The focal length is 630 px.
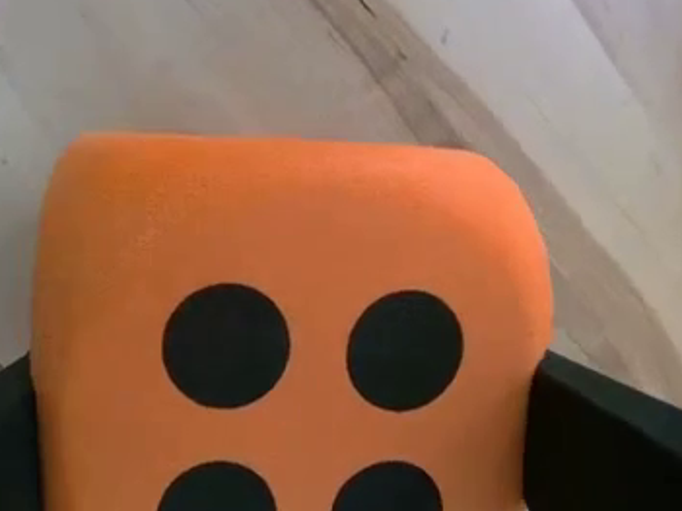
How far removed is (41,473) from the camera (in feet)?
0.27

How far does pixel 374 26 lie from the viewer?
161 mm

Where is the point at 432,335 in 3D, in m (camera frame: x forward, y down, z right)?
(0.090, 0.011, 0.012)

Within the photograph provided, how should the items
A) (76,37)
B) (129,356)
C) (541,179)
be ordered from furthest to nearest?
1. (541,179)
2. (76,37)
3. (129,356)

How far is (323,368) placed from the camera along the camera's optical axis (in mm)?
86

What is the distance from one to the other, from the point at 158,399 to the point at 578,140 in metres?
0.14

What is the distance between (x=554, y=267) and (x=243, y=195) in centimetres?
12.8

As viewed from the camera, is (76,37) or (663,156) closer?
(76,37)

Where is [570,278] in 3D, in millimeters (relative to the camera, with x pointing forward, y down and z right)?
(189, 7, 63)

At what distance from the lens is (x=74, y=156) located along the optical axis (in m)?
0.08

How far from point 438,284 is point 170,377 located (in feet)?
0.12

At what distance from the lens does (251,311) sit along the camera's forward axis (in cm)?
8.2

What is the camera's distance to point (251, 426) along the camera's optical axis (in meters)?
0.08

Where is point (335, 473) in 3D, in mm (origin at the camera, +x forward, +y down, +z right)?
(89, 30, -1)

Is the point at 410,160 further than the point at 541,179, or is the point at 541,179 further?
the point at 541,179

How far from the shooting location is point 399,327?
3.48 inches

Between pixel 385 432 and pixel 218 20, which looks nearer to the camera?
pixel 385 432

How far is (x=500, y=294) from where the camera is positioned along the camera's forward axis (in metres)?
0.09

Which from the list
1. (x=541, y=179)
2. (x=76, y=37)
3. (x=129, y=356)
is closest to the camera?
(x=129, y=356)

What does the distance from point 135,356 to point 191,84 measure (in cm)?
9.0

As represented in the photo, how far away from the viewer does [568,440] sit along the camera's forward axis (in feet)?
0.29
